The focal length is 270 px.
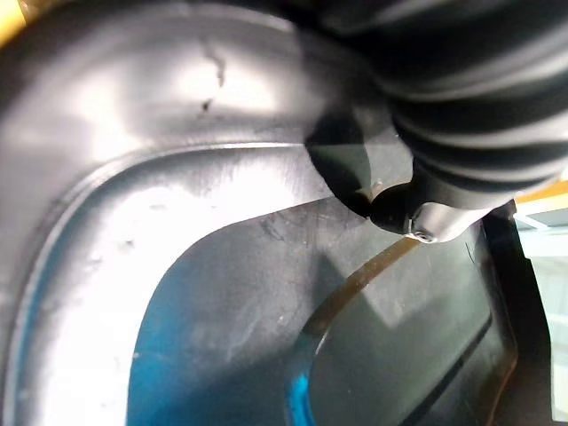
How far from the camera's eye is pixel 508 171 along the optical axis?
0.065 metres

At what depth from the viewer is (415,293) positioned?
0.501 feet

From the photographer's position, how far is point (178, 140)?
0.073m

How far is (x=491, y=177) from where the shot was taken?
0.070 m

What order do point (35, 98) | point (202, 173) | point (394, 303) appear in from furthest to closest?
1. point (394, 303)
2. point (202, 173)
3. point (35, 98)

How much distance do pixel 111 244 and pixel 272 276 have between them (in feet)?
0.155

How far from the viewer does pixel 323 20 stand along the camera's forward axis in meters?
0.064

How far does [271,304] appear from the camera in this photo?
9.1cm

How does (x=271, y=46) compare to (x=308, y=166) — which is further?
(x=308, y=166)

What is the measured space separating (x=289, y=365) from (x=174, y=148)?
81mm

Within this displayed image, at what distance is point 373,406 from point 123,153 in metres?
0.168

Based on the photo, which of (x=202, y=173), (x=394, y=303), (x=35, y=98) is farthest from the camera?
(x=394, y=303)

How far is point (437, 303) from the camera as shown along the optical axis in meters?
0.173

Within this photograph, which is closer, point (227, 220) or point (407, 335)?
point (227, 220)

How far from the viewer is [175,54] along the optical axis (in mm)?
61

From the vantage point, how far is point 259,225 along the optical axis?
8.8 cm

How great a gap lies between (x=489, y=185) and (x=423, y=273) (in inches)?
3.92

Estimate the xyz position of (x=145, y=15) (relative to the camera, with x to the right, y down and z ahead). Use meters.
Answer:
(-0.030, -0.042, 0.054)

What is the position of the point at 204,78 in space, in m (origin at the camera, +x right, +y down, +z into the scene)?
(-0.022, -0.036, 0.067)

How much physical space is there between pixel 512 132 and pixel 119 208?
9.2cm

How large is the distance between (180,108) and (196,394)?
78 millimetres

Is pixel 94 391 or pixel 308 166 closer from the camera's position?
pixel 94 391

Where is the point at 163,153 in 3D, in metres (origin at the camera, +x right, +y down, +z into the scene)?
(-0.034, -0.019, 0.071)
